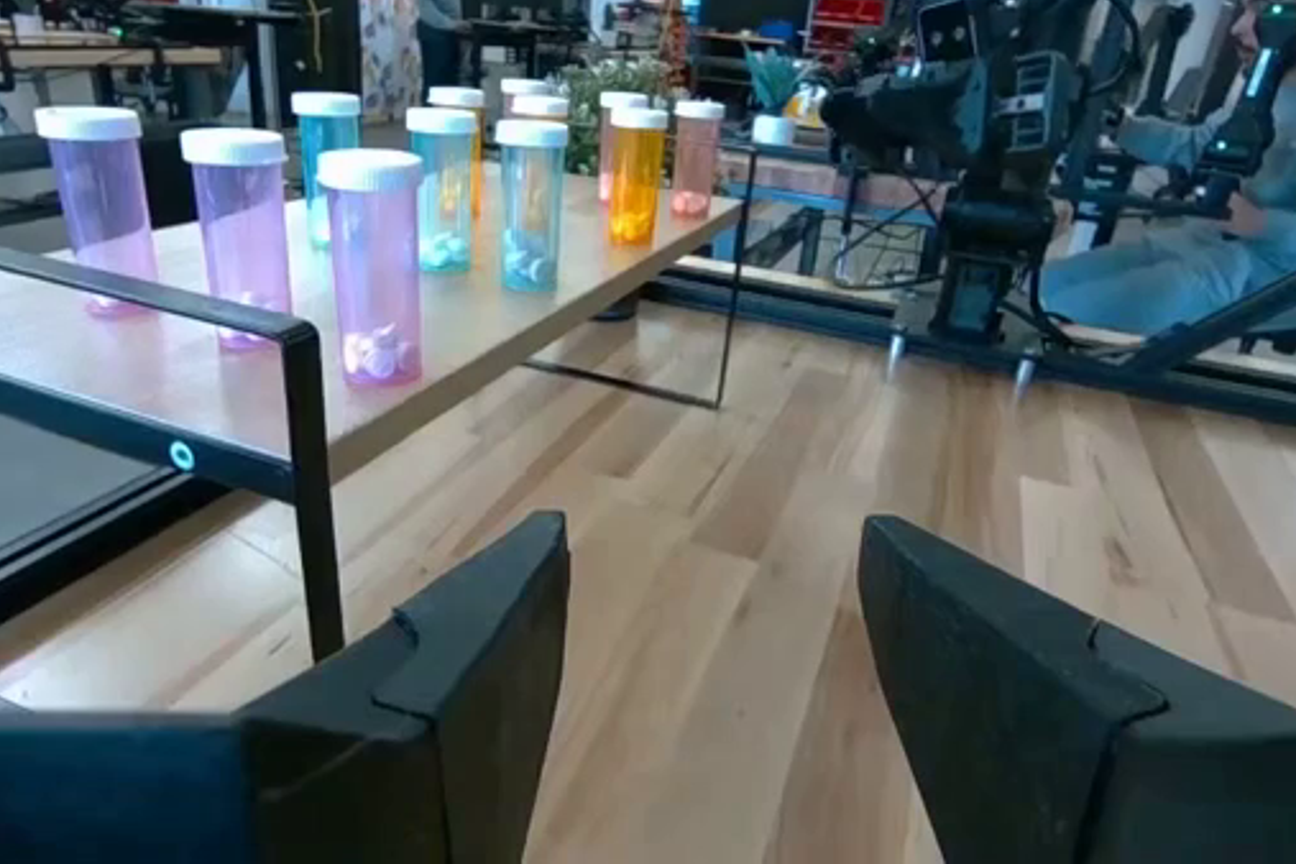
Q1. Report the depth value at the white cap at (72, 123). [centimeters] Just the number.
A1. 24.1

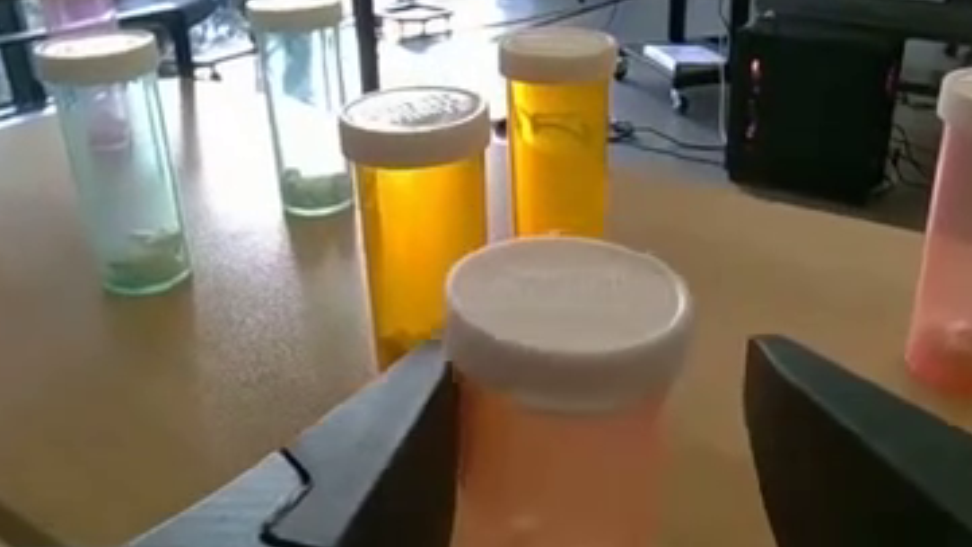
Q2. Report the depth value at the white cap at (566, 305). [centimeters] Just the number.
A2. 10.1

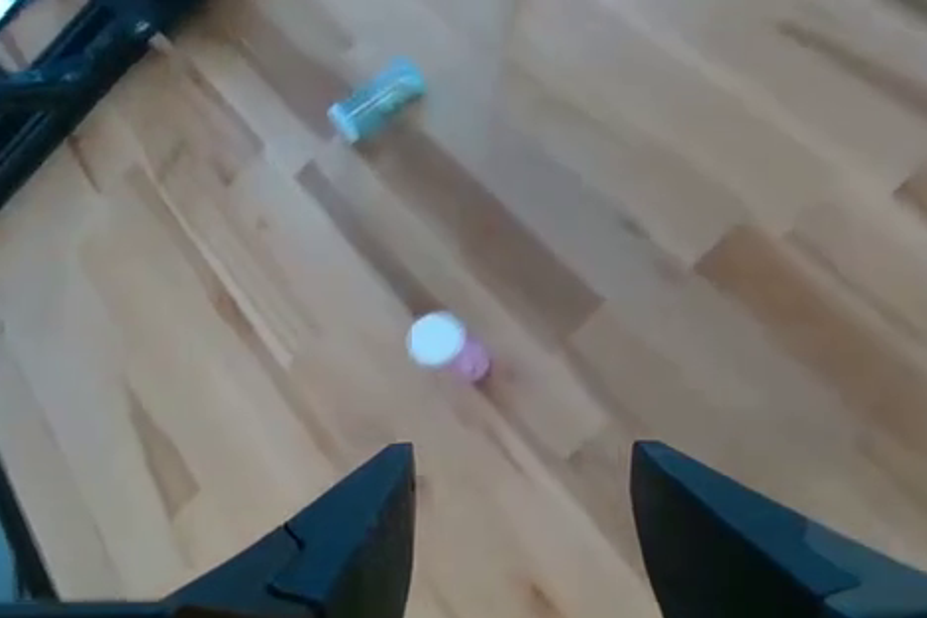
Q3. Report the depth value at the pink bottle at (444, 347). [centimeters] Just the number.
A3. 31.7

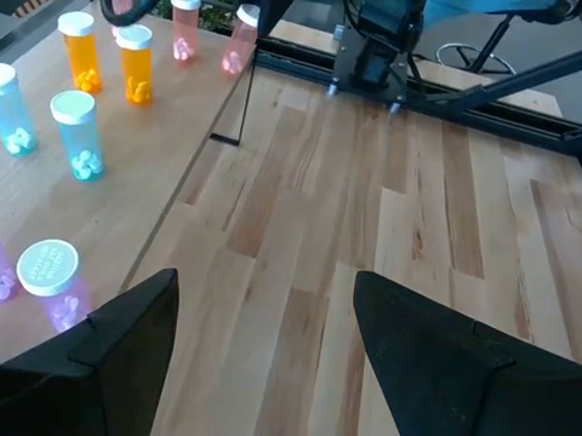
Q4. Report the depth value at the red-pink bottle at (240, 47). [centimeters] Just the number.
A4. 38.4

